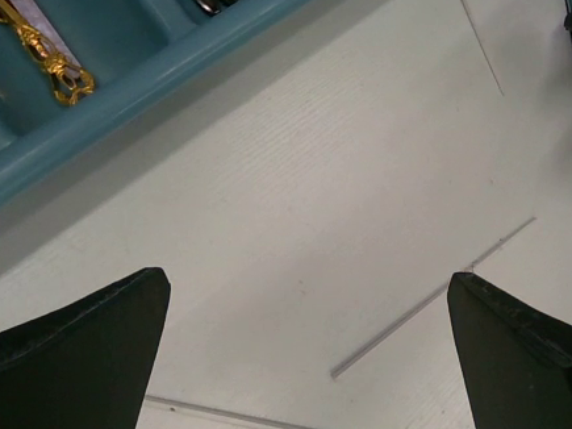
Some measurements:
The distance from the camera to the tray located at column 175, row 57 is 27.5 cm.
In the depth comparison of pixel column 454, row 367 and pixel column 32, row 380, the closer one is pixel column 32, row 380.
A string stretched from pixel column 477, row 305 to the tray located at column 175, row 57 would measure 21.3 cm.
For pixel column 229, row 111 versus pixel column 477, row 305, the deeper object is pixel column 229, row 111.
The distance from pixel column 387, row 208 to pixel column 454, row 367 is 14.4 cm.
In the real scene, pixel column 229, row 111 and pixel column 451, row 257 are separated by 21.5 cm, point to point.
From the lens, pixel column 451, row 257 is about 42.0 cm away.
